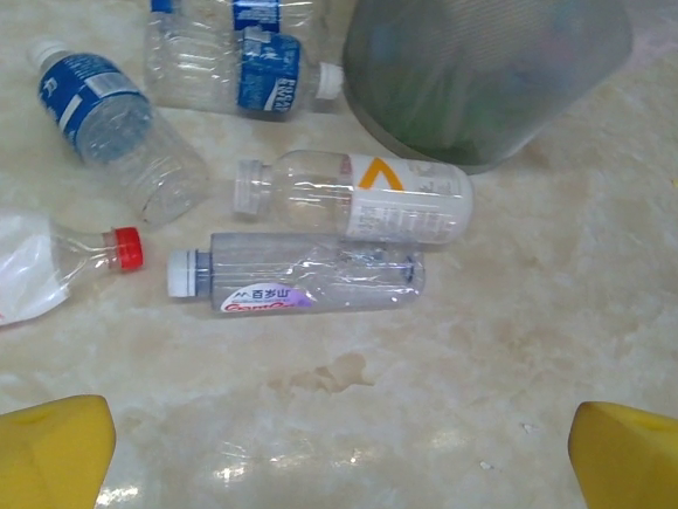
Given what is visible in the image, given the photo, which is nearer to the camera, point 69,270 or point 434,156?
point 69,270

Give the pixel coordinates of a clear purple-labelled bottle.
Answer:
[301,276]

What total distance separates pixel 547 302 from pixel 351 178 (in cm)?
22.7

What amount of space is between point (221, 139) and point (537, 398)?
34.6cm

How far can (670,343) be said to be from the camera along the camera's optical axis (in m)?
0.45

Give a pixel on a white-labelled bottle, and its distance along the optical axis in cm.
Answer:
(369, 195), 33.8 cm

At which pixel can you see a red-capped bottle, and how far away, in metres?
(30, 263), 0.278 metres

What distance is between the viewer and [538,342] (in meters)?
0.40

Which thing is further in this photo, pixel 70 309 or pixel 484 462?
pixel 484 462

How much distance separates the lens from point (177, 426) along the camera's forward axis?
0.30 m

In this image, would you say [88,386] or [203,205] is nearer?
[88,386]

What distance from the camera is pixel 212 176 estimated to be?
1.248 feet

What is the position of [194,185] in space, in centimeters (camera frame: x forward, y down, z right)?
(33.6, -5.1, -10.6)

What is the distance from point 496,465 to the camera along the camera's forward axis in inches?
13.78

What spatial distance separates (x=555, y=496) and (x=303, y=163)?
322mm

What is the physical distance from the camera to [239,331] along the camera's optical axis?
0.34 meters

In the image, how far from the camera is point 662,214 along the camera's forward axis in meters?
0.52

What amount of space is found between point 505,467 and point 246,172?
0.976 ft

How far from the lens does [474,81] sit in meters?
0.35

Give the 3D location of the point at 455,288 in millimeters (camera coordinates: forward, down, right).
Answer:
(403, 30, 102)
